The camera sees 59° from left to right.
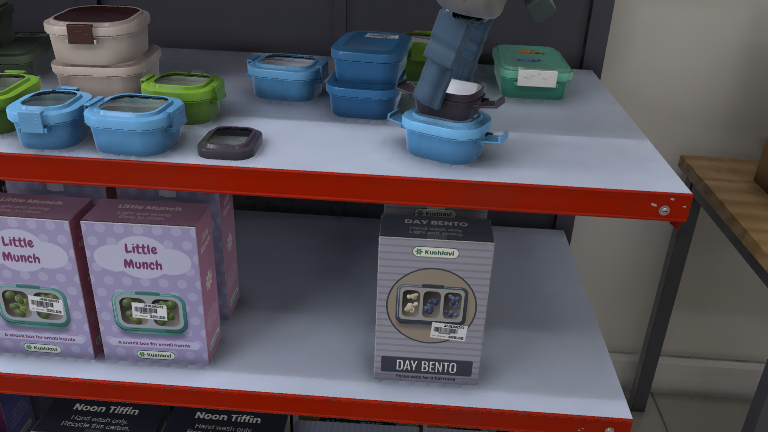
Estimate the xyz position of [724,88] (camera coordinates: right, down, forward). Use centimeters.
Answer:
(63.7, -23.9, 127.1)

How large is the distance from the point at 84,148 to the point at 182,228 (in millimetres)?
146

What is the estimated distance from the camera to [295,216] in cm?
135.2

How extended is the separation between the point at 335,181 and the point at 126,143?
0.238m

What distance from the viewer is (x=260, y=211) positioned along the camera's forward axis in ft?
4.482

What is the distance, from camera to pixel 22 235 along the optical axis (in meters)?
0.857

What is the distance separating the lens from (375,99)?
0.891 metres

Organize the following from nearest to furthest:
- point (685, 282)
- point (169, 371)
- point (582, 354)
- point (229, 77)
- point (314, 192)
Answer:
point (314, 192) < point (169, 371) < point (582, 354) < point (229, 77) < point (685, 282)

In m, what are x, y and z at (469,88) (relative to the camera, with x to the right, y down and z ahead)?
(0.100, -0.149, 0.795)

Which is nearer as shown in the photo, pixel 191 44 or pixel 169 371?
pixel 169 371

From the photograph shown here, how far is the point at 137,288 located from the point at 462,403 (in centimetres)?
45.0

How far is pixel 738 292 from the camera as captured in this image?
4.804 ft

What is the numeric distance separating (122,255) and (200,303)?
0.116 metres

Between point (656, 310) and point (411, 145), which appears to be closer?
point (411, 145)

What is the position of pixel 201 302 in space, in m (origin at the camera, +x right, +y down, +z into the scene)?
(-0.239, 0.113, 0.890)

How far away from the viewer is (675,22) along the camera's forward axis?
48.18 inches

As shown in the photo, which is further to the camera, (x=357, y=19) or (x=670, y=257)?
(x=670, y=257)

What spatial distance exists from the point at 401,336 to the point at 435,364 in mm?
64

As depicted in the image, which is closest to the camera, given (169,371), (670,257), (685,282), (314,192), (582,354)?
(314,192)

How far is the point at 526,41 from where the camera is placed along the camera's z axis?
3.928 ft

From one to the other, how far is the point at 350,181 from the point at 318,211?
24.99 inches

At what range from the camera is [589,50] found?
1.185 m

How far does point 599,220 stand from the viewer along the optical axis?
1.409m
